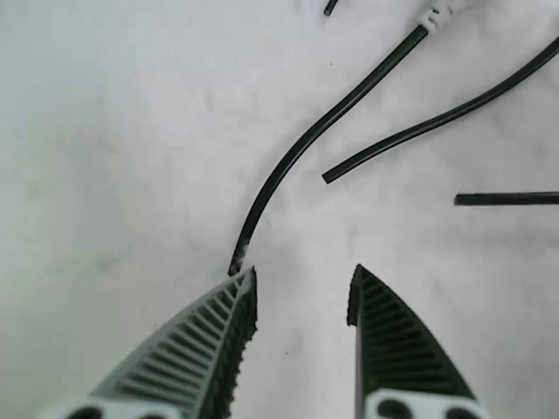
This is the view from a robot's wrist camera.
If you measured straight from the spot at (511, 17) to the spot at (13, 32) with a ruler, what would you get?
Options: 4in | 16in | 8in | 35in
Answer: 8in
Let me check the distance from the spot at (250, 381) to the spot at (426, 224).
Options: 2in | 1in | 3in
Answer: 3in
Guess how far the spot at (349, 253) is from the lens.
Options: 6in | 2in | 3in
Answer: 6in
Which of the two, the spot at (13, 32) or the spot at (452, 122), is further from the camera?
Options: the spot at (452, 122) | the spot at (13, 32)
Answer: the spot at (13, 32)
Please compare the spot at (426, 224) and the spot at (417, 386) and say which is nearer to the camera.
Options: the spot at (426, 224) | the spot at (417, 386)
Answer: the spot at (417, 386)
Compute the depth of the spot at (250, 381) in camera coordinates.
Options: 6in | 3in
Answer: 6in
